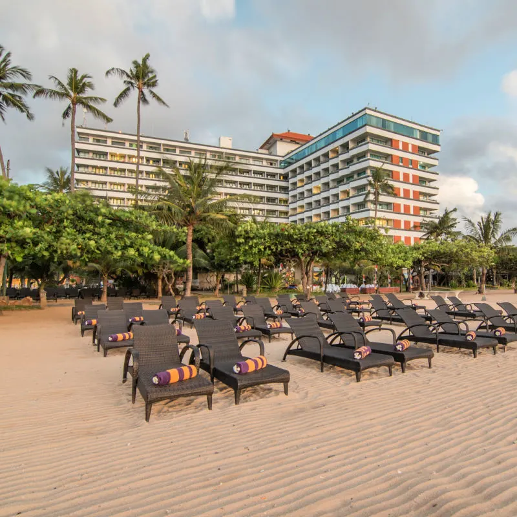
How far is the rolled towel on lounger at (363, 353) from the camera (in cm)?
567.8
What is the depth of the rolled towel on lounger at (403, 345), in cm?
628.5
